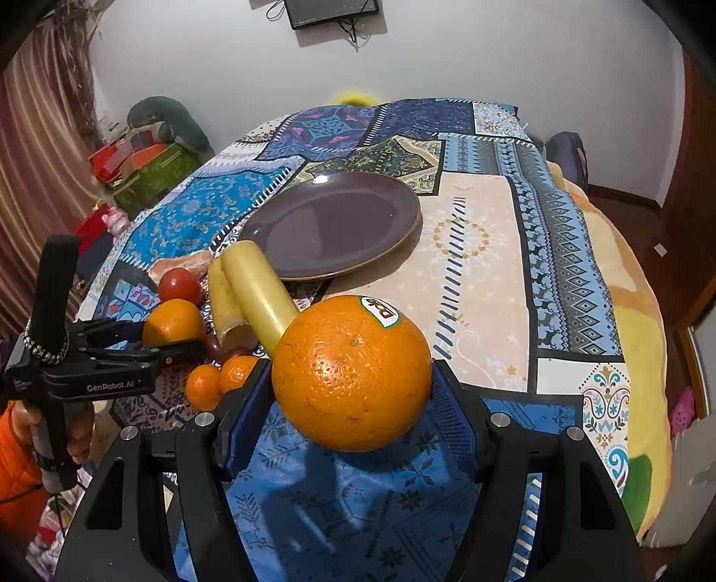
- Which has more distance from the camera: the surface at 401,109 or the surface at 513,147?
- The surface at 401,109
- Which of the surface at 426,333 or the surface at 214,283 is the shorter distance from the camera?
- The surface at 426,333
- I'm wondering how far the surface at 401,109 is from the surface at 205,432. Measure in cm.
- 65.7 cm
- Which of these two is further from the camera: the surface at 438,520, the surface at 276,143?
- The surface at 276,143
- How far back from the lens is the surface at 205,432 in cm?
- 6.6 cm
- How far from the surface at 426,333 is the surface at 214,283 in cm?
- 18.4 cm
